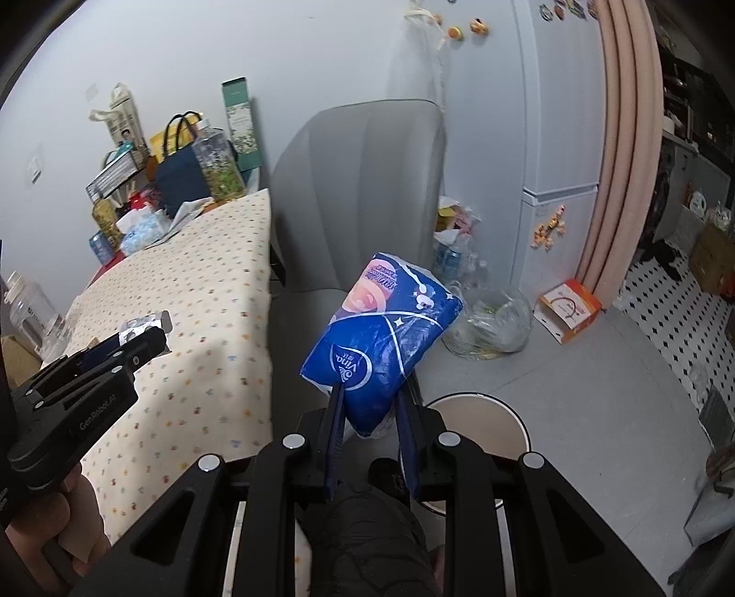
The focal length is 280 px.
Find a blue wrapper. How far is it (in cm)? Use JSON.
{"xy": [396, 309], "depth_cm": 11.8}
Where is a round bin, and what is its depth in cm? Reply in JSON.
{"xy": [478, 417], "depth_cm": 54.3}
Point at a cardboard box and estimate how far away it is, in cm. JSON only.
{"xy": [568, 307], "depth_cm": 95.6}
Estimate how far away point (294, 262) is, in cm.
73.0
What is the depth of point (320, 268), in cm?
72.7
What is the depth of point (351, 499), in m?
0.31
